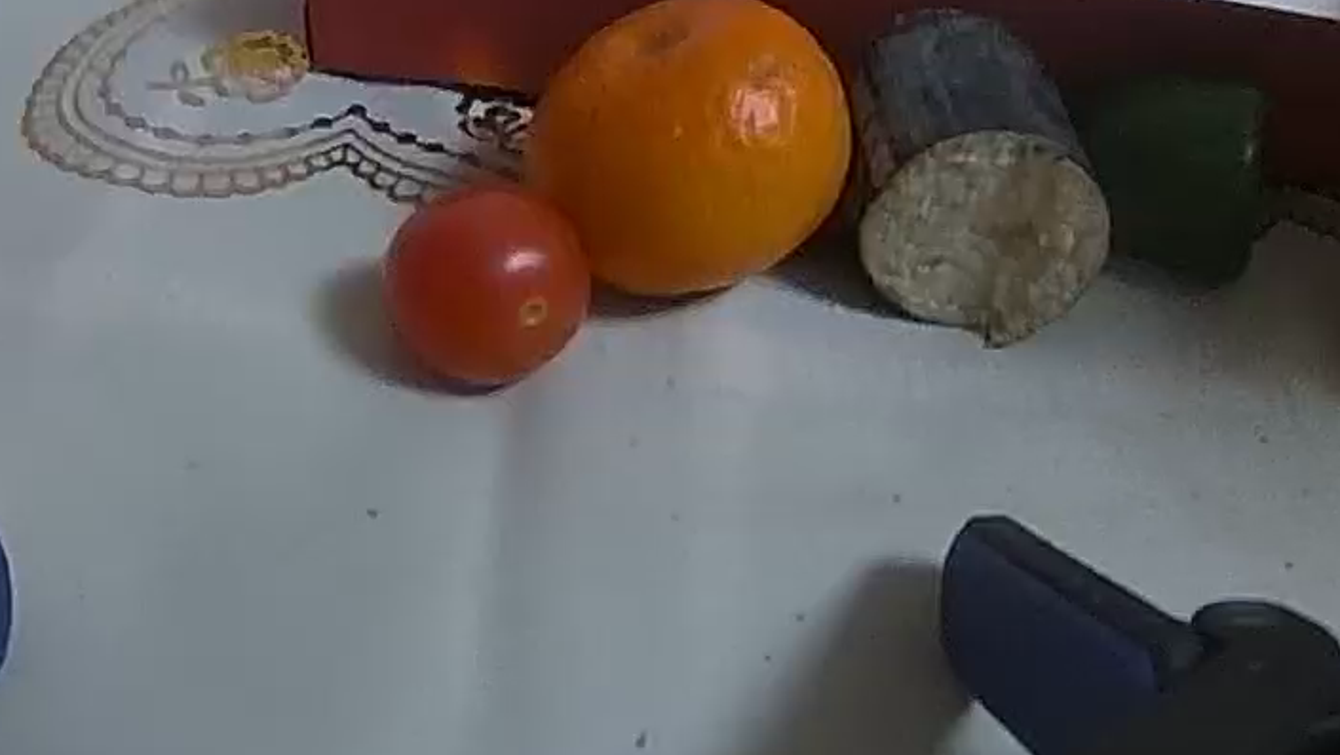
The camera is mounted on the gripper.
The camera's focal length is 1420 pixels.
To slide the green pepper at (1177,164) away from the centre of the photo, which side of it should I push, left or right?
[A] left
[B] right
[A]

With a barrier placed midway between the green pepper at (1177,164) and the red tomato at (487,288), which side of it in the image, left or right, would the arm reach to grab the green pepper at (1177,164)?
[A] left
[B] right
[B]

